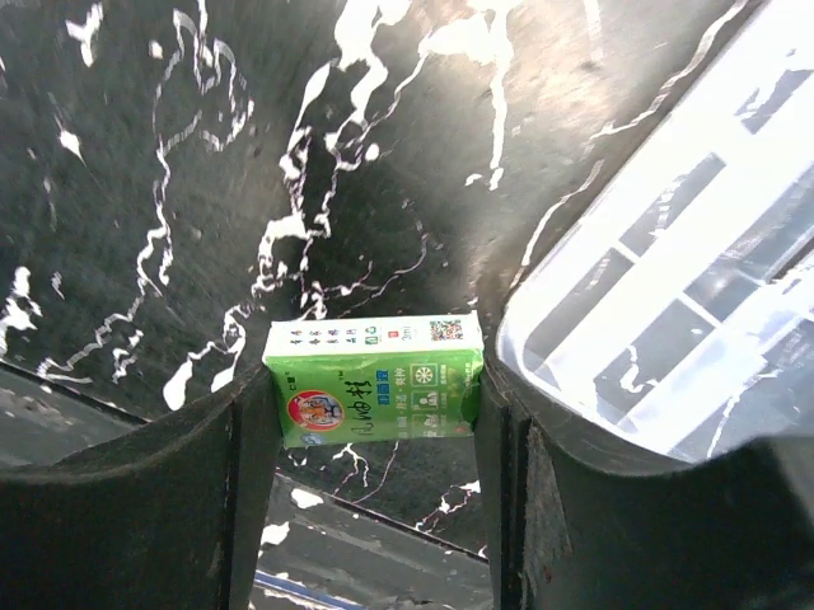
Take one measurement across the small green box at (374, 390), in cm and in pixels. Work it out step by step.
Actual size ≈ 3.5 cm
Endpoints: (371, 319), (377, 439)
Size in pixels = √((377 − 371)² + (439 − 319)²) = 120 px
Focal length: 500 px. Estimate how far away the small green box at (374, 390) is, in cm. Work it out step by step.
Depth = focal length × actual size / size in pixels = 500 × 3.5 / 120 = 14.6 cm
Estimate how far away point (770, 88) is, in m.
0.161
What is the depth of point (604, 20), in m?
0.152
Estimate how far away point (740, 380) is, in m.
0.212
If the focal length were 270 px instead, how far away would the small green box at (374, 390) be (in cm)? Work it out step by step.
Depth = focal length × actual size / size in pixels = 270 × 3.5 / 120 = 7.9 cm
